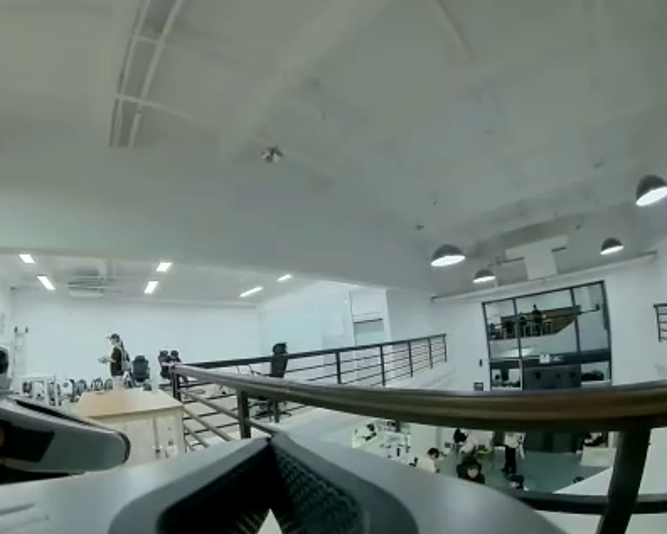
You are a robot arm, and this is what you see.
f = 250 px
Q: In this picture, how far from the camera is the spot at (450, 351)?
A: 6847 millimetres.
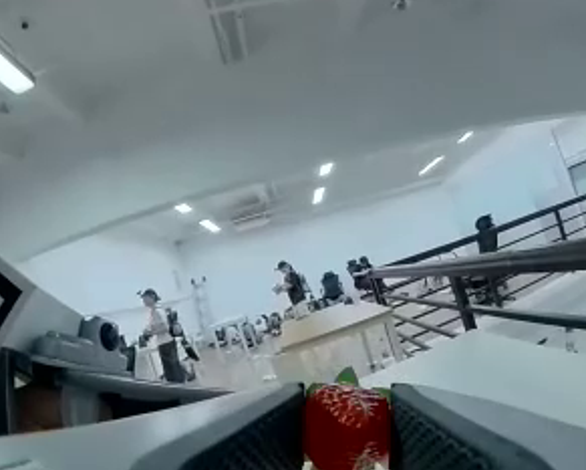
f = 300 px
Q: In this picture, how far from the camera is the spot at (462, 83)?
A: 2844 millimetres.
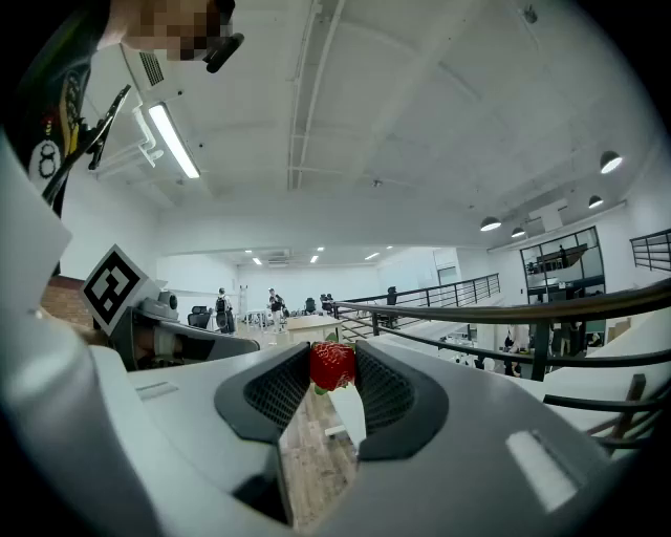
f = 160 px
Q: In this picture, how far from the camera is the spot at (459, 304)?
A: 4181 millimetres.
